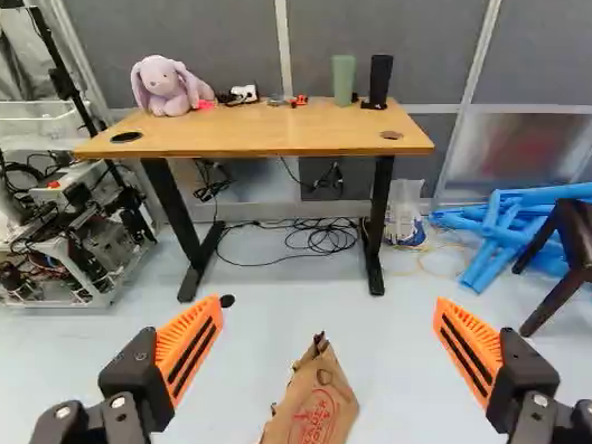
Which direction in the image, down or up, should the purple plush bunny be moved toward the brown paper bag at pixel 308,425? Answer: down
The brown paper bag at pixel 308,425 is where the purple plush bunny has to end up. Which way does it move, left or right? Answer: right
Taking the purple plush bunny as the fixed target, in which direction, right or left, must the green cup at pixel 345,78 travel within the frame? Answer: left
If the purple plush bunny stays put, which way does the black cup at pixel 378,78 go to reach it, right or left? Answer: left
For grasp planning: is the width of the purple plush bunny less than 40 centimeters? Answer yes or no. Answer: Yes.
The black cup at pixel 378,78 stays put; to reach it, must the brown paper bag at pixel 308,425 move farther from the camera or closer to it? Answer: farther
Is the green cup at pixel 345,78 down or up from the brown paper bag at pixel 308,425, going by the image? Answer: up
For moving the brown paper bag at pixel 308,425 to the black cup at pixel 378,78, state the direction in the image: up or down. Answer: up
